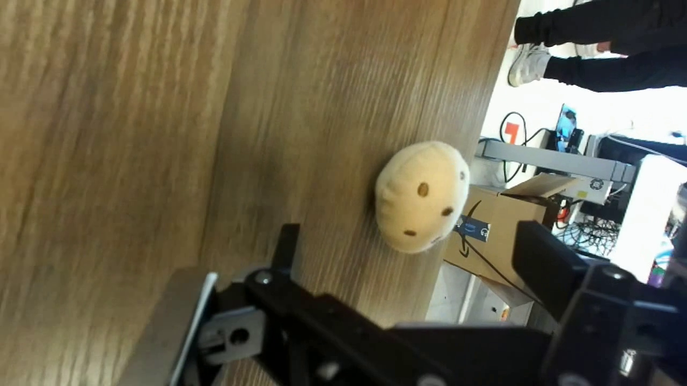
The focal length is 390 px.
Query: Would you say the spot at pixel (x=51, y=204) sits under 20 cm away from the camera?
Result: yes
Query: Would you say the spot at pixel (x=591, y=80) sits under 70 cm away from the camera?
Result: no
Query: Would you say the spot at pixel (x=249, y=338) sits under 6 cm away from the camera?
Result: no
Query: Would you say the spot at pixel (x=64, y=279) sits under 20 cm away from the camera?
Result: yes
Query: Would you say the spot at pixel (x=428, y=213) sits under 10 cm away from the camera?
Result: no
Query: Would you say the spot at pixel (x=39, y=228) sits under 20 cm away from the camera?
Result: yes
